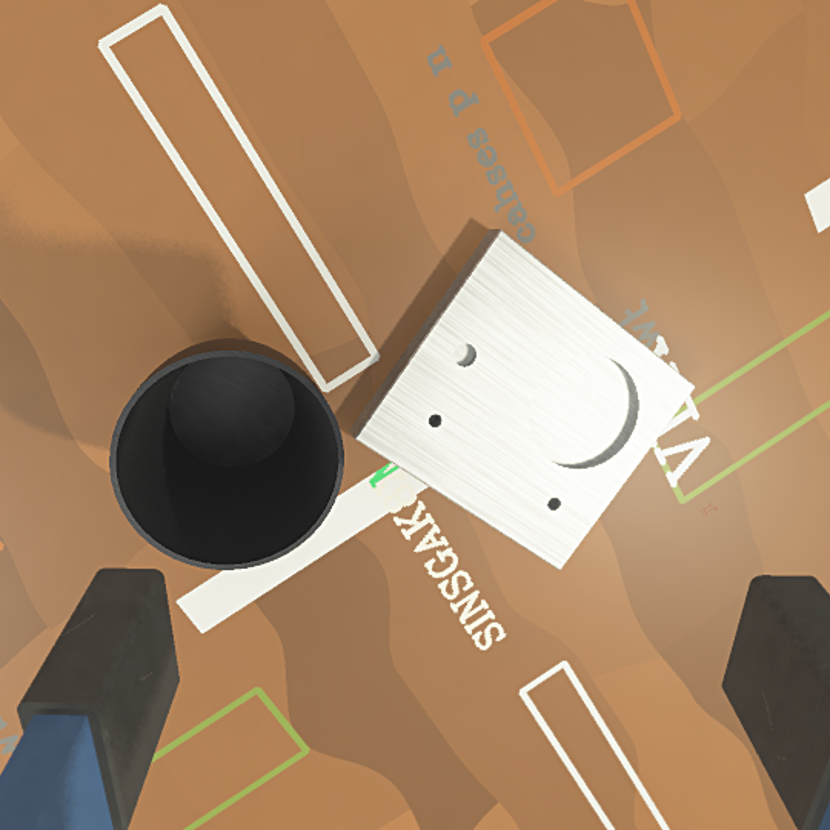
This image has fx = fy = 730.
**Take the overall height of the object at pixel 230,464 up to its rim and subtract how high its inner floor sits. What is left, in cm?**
roughly 5.5 cm

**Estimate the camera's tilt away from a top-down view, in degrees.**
roughly 19 deg

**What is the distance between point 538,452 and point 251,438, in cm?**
roughly 8.9 cm

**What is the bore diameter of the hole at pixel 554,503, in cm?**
roughly 0.5 cm

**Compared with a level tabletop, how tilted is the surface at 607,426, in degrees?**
roughly 0 deg

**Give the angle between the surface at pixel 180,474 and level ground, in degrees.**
roughly 80 deg

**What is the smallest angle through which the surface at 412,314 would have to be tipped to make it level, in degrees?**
roughly 0 deg

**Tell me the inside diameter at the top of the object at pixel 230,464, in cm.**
roughly 4.8 cm

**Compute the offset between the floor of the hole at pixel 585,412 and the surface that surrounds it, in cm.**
roughly 0.4 cm

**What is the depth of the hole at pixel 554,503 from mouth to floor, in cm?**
roughly 0.5 cm

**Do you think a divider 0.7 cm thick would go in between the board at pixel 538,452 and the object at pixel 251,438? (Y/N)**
Y

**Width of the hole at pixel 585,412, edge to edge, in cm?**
roughly 3.7 cm

